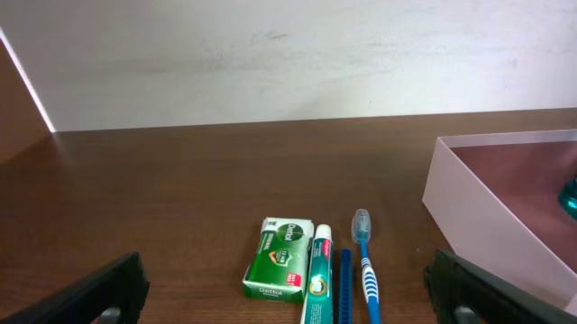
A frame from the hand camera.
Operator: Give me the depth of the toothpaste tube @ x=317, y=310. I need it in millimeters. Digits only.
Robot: 247
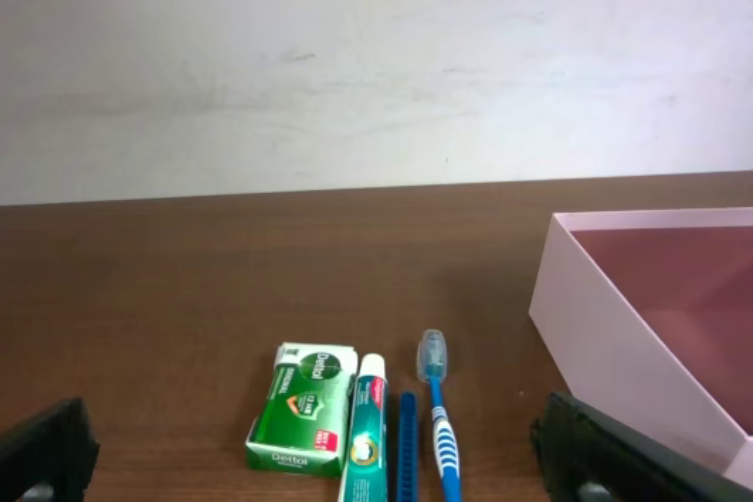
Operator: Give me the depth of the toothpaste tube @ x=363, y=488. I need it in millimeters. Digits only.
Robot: 247
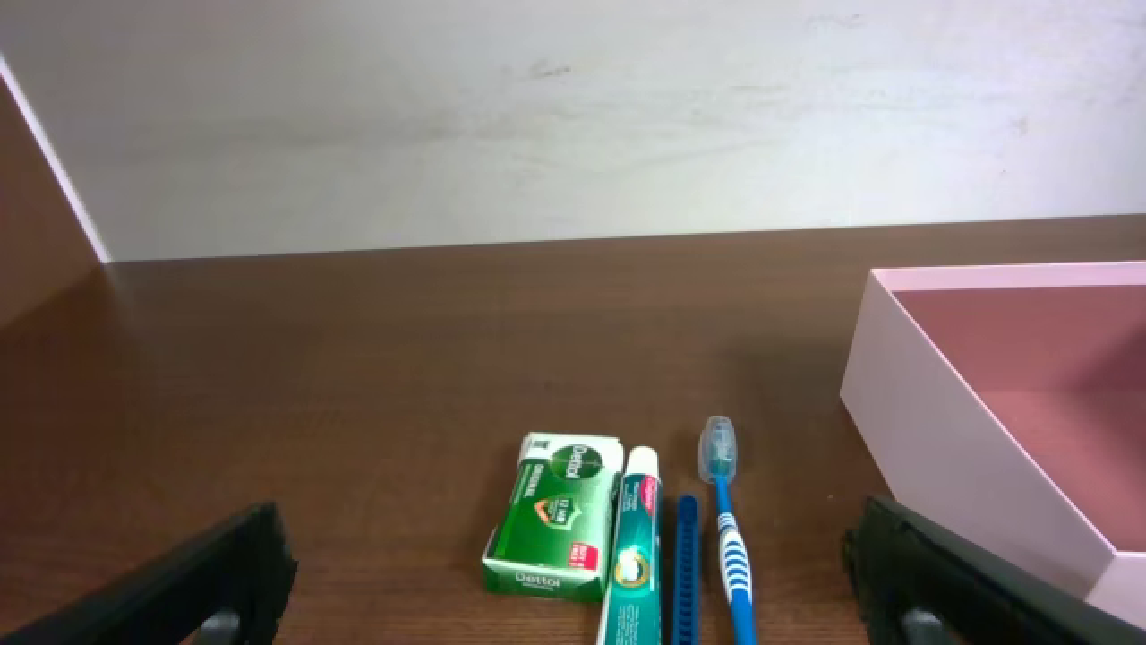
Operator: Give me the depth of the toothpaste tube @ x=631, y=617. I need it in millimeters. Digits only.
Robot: 247
